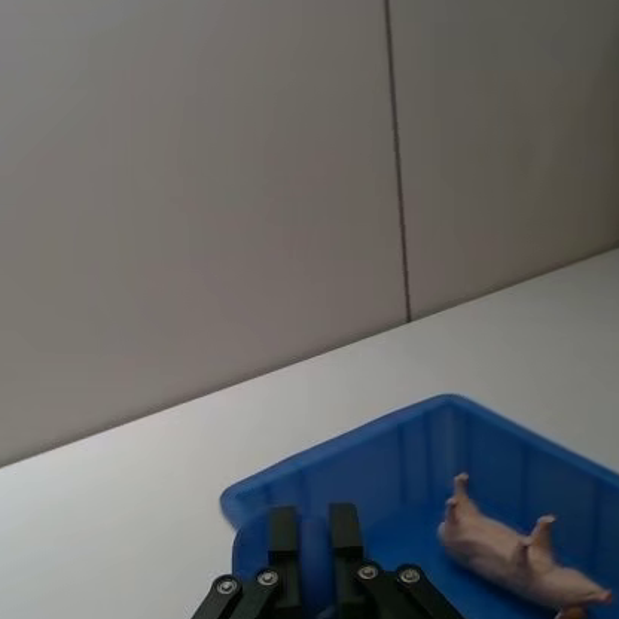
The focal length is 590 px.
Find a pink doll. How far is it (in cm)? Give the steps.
Location: (509, 557)
Edges: (507, 589), (544, 514)
Size in the image = √((544 - 507)² + (589 - 514)²) = 84 px
Actual size ≈ 4.6 cm
Depth = focal length · actual size / size in the image = 590 · 4.6 / 84 = 32.3 cm
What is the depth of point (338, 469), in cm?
34.7
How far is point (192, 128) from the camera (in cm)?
51.6
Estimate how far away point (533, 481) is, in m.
0.33
